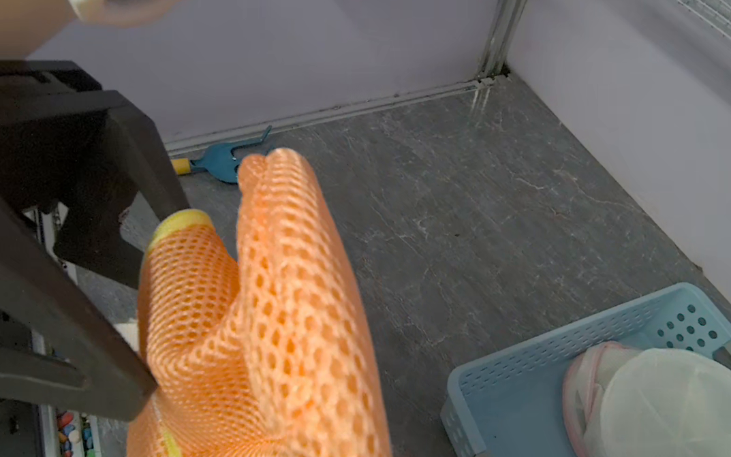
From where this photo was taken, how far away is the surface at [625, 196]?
Roughly 25.7 inches
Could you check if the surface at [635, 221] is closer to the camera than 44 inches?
Yes
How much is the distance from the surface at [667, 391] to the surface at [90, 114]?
Roughly 19.4 inches
